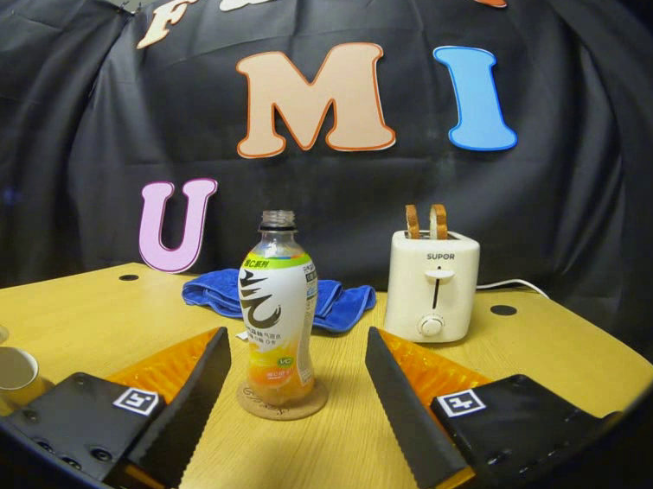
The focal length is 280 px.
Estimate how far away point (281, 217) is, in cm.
21.8
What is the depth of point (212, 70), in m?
0.660
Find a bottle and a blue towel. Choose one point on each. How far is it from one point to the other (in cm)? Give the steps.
Bottle: at (278, 309), depth ≈ 19.3 cm
Blue towel: at (329, 300), depth ≈ 47.5 cm
Gap in the image plane ≈ 11.4 cm
Depth gap = 47.5 - 19.3 = 28.2 cm
Straight-line distance = √(gap in the image plane² + depth gap²) = √(11.4² + 28.2²) = 30.4 cm
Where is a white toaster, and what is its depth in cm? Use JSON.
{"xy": [432, 287], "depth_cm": 32.7}
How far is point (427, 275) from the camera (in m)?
0.312
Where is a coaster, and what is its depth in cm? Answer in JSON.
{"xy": [280, 403], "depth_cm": 20.4}
